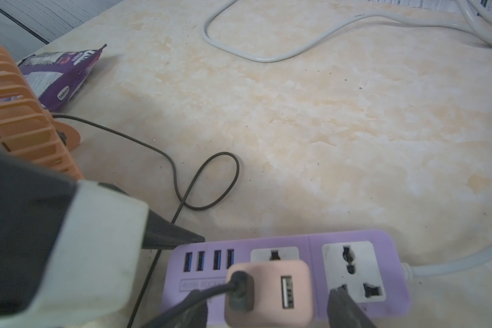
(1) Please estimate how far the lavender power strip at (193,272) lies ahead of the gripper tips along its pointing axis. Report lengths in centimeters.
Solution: 3.2cm.
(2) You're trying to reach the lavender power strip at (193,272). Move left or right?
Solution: Left.
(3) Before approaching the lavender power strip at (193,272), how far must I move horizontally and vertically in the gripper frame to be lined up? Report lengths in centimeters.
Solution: Left 5.0cm, down 3.1cm.
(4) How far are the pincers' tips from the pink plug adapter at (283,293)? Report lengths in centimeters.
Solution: 0.7cm.
